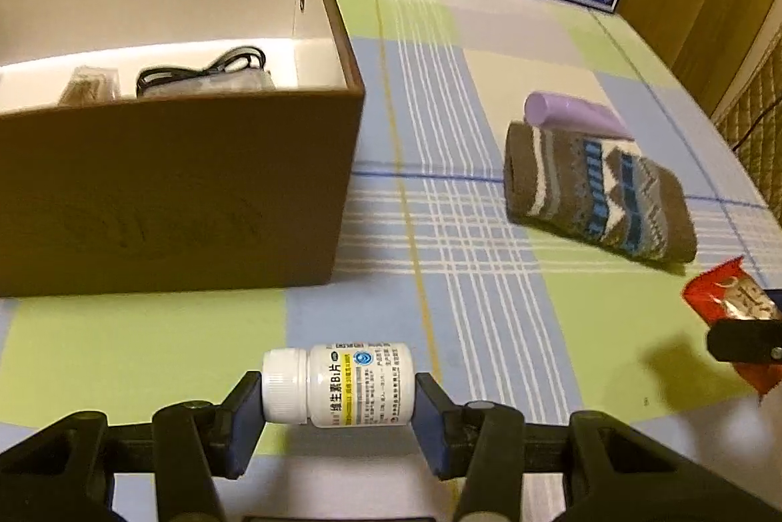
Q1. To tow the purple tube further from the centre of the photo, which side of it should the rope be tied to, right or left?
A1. Right

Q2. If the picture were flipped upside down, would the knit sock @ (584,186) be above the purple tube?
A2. Yes

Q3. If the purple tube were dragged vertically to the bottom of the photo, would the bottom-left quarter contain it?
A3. No

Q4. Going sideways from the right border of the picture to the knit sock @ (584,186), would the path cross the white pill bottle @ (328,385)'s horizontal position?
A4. No

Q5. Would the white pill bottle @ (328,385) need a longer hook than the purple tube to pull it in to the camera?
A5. No

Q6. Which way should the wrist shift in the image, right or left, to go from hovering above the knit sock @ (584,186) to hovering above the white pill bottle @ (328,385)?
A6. Left

